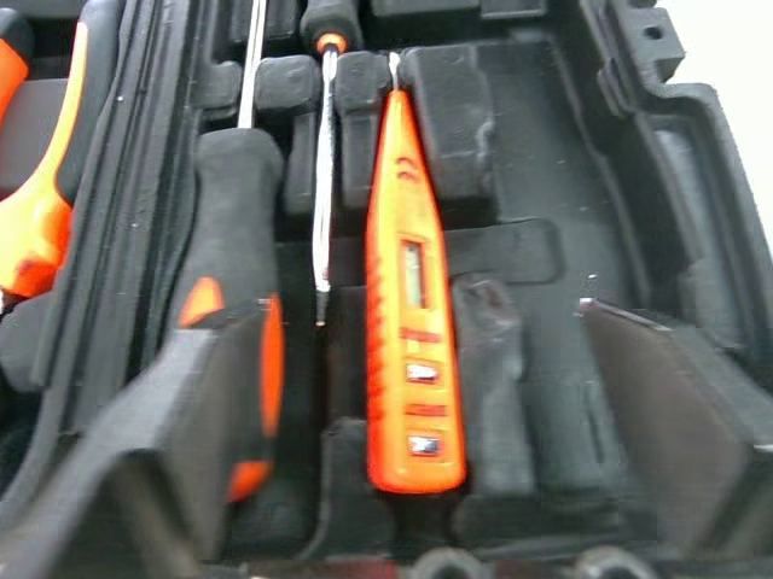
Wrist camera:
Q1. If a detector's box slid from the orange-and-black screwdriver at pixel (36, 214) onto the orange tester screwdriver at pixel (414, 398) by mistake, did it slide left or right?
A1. Right

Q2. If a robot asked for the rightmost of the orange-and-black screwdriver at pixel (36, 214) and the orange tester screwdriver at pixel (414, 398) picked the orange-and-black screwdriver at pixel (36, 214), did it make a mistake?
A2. Yes

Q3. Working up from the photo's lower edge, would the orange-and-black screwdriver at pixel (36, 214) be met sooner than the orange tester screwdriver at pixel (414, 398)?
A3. No

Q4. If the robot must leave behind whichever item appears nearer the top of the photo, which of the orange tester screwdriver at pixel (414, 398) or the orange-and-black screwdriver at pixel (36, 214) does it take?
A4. The orange tester screwdriver

